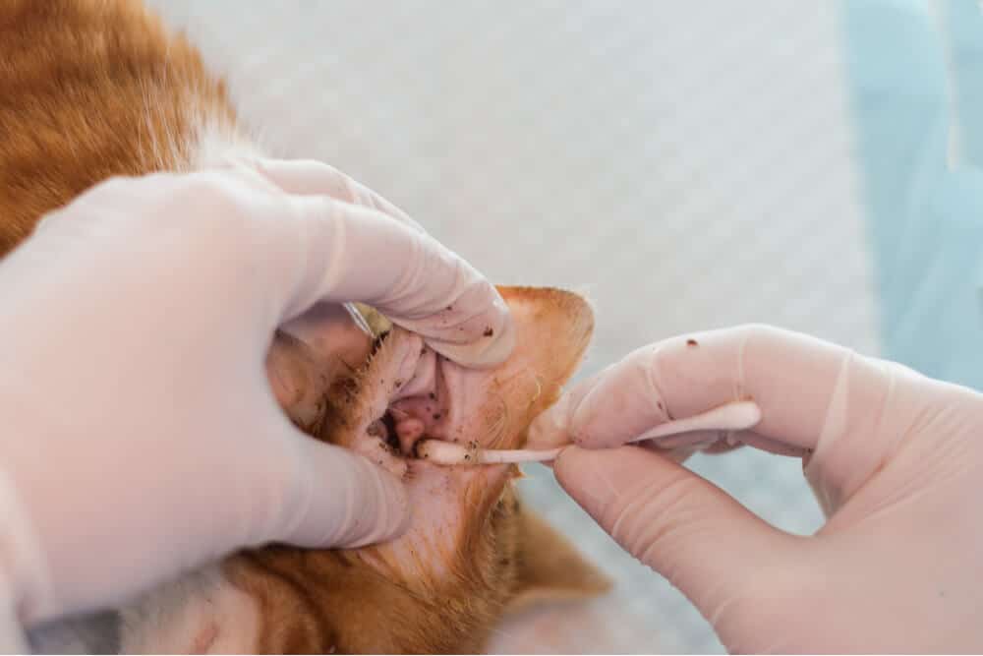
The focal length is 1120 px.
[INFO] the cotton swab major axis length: 7.3 cm
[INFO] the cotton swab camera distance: 23.2 cm
